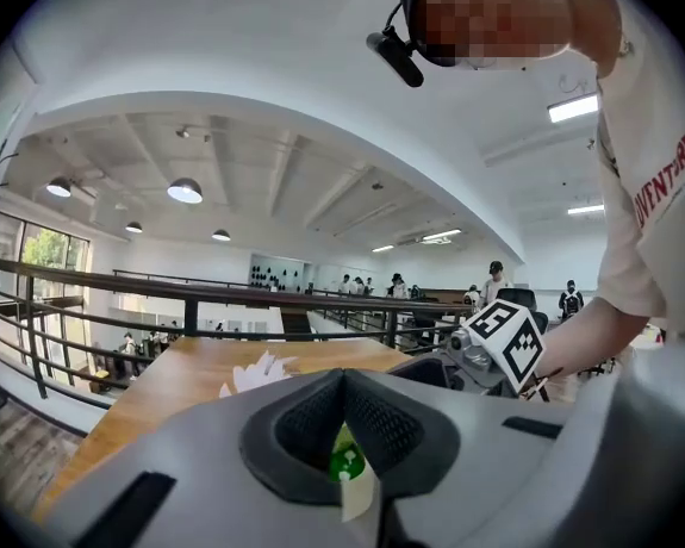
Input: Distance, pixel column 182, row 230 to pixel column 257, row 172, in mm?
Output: 3547 millimetres
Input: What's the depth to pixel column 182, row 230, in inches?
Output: 191.9 inches
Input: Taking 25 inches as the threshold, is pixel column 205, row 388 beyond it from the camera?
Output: No
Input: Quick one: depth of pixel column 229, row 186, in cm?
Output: 449.9 centimetres
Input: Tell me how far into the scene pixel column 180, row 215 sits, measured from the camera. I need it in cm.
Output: 478.7 centimetres
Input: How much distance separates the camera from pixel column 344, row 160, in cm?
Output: 346.3 centimetres
